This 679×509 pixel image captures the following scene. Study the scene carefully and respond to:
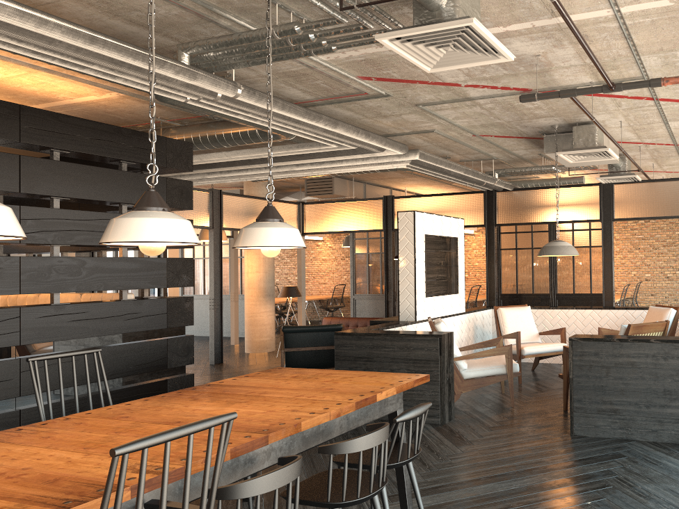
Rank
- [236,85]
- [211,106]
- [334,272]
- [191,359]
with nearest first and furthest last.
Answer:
[236,85] → [211,106] → [191,359] → [334,272]

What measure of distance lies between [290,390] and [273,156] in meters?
4.11

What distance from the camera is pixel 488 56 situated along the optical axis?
3420mm

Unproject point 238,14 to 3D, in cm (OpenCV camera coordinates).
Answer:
(-61, -155, 414)

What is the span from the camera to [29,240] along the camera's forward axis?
542cm

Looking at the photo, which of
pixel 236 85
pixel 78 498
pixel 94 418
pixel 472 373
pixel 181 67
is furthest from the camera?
pixel 472 373

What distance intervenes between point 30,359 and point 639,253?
39.1ft

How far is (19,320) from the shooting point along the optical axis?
5347 millimetres

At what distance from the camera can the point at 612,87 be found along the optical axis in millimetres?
3897

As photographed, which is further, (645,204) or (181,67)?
(645,204)

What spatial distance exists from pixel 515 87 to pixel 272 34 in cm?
234

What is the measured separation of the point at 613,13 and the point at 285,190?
388 inches

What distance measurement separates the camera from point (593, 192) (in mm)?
8363

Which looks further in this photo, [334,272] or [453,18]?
[334,272]

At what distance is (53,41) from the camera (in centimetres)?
386

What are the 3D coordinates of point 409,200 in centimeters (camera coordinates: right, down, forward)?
(120, -95, 1036)

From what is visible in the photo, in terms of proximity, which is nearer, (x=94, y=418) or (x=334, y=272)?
(x=94, y=418)

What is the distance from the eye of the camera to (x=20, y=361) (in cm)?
535

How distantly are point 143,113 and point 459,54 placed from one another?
4.40 m

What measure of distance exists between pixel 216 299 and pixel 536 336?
521 cm

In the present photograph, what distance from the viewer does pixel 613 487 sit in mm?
3363

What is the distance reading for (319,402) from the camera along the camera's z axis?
3001 millimetres

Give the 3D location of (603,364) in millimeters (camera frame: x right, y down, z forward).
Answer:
(2100, 908, 4363)
